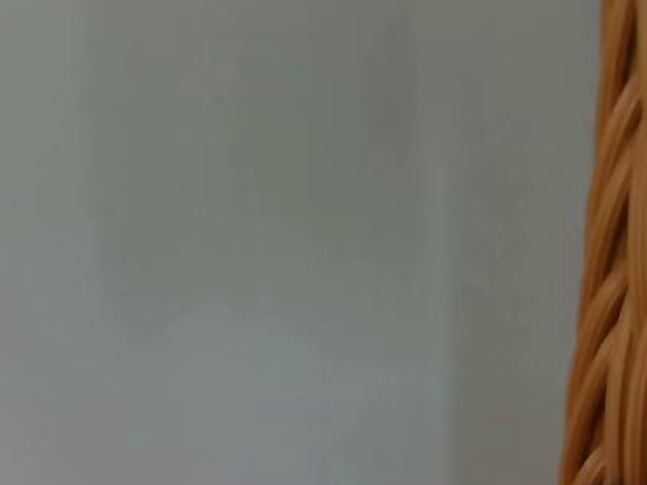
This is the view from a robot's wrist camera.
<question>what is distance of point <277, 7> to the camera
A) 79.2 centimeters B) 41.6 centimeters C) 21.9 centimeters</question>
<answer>C</answer>
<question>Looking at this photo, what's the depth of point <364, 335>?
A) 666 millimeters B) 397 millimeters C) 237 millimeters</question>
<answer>C</answer>
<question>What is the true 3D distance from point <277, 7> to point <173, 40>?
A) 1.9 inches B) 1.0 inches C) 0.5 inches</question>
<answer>B</answer>
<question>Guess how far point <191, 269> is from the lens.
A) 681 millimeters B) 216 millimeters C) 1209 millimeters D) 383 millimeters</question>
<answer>B</answer>
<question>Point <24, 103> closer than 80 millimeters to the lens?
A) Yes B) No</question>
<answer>B</answer>
